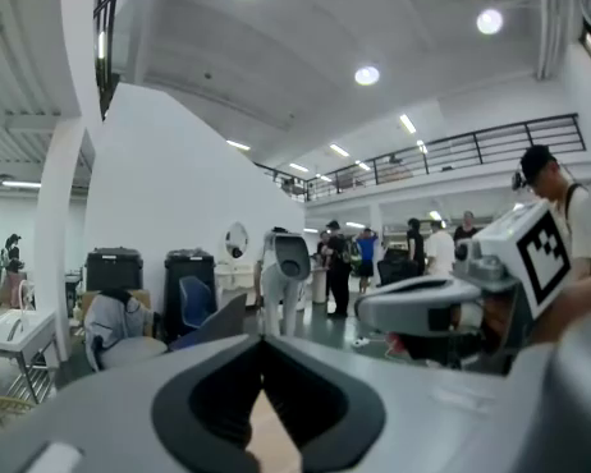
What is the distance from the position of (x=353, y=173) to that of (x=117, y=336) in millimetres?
6724

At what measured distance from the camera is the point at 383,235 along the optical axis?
5.147m

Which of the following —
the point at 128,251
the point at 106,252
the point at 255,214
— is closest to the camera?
the point at 106,252

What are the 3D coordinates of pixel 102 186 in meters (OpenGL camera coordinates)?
(-2.495, 0.708, -1.738)

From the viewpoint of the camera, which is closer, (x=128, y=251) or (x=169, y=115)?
(x=128, y=251)

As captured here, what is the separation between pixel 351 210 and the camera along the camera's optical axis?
5.799 meters

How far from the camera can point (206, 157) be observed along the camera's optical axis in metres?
2.883

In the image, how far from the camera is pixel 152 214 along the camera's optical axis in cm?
222.9

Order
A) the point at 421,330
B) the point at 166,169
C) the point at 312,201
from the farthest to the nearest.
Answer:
1. the point at 312,201
2. the point at 166,169
3. the point at 421,330

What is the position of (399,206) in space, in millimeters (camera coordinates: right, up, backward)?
(2943, 838, -5251)

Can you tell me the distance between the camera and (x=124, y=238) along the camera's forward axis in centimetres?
192.6

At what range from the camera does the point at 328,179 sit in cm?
685.8

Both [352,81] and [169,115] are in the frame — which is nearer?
[169,115]

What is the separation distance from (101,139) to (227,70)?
14.069ft

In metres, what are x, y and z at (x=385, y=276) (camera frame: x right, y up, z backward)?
(1.222, -0.530, -2.525)

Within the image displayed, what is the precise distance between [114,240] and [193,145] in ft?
6.401

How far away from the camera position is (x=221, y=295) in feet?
8.491

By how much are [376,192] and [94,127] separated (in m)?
5.837

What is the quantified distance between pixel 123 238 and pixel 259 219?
231.3 cm

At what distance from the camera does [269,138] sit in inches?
310.52

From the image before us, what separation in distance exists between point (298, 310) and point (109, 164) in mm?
3946

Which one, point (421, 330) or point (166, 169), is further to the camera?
point (166, 169)

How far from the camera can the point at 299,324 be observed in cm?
284.1
